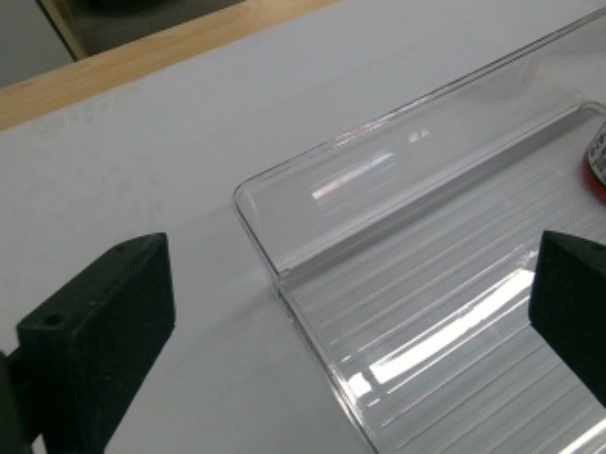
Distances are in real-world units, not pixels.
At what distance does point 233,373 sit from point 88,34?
1732 millimetres

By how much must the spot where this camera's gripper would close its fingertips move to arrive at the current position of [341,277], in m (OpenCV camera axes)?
(0.010, 0.020, 0.109)

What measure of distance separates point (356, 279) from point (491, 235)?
0.08m

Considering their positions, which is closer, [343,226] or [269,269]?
[269,269]

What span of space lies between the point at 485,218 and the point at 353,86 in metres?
0.14

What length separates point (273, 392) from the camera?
7.58 inches

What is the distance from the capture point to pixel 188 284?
229 millimetres

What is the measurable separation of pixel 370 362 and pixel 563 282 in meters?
0.13

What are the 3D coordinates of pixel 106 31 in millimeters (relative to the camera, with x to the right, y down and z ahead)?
(-735, -735, 1539)

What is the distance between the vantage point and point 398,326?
0.20 meters

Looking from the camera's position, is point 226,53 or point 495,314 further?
point 226,53

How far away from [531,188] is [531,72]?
112 mm

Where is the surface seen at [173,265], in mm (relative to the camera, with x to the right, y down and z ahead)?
(-75, 22, 238)

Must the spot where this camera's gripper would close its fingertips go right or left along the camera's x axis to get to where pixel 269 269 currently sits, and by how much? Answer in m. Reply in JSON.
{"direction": "left", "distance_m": 0.028}

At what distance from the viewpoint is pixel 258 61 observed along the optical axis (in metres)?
0.34

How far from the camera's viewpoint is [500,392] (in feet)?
0.60

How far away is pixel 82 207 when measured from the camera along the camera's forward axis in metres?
0.27

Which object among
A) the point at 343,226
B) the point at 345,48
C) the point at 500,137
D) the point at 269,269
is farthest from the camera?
the point at 345,48

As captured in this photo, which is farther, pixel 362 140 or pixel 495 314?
pixel 362 140

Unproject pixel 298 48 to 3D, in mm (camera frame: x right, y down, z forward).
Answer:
(-4, -150, 343)

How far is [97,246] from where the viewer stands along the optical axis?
249mm

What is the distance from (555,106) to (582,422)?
0.20 m

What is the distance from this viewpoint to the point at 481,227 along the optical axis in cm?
23.1

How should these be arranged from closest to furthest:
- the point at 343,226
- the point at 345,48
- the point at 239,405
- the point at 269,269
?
the point at 239,405 → the point at 269,269 → the point at 343,226 → the point at 345,48

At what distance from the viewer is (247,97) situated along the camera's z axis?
31.4 cm

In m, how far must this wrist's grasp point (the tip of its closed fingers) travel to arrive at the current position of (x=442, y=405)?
0.11

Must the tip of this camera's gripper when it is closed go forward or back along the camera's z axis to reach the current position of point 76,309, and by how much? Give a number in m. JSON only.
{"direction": "back", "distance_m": 0.050}
